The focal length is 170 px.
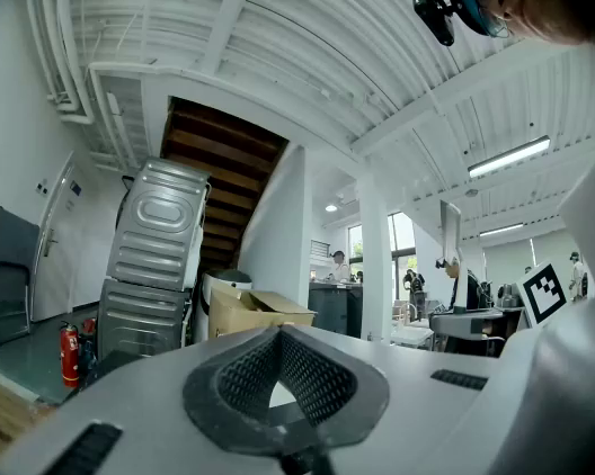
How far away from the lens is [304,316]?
948mm

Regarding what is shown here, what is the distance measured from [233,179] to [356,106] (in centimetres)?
149.9

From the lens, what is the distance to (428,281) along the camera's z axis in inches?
193.30

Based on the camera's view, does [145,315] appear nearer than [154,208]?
Yes

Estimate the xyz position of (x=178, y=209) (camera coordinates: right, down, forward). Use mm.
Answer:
(-736, -182, 904)

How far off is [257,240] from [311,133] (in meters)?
1.415

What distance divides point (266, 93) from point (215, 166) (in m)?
0.956

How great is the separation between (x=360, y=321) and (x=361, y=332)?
128 mm

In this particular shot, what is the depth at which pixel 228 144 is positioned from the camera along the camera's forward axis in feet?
5.336

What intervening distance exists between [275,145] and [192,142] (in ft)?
2.881

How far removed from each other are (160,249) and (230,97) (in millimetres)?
1285

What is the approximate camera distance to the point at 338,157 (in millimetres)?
1779

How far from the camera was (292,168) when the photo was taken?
6.037 ft

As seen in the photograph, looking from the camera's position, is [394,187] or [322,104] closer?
[322,104]

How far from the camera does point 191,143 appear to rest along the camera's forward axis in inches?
55.02

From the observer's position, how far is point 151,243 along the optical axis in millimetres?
775

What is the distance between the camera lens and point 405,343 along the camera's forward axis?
1.440 m

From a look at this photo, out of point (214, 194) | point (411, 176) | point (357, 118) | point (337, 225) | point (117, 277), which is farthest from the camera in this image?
point (337, 225)

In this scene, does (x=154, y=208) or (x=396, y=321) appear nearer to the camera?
(x=154, y=208)

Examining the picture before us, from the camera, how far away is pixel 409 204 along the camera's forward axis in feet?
9.527

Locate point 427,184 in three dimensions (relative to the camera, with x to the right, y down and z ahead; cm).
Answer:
(211.6, -86.9, 241.0)

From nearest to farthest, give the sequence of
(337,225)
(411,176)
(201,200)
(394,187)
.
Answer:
(201,200), (411,176), (394,187), (337,225)

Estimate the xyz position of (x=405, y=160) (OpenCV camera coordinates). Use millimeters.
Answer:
(1473, -1043, 2059)
